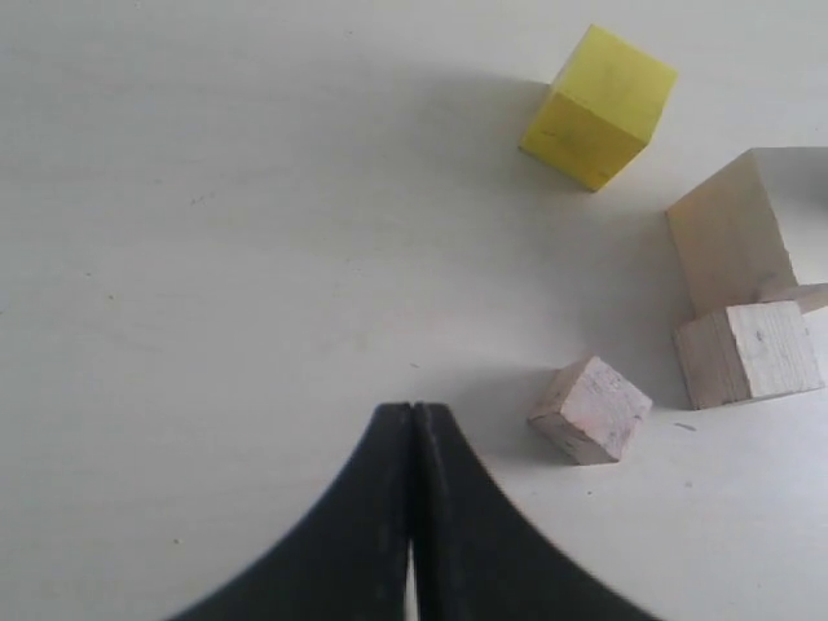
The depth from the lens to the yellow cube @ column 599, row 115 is 36 cm.
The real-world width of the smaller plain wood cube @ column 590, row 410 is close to 5 cm.
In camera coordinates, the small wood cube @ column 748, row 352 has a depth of 34 cm.
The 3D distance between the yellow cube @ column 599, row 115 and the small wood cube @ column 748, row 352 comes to 15 cm.
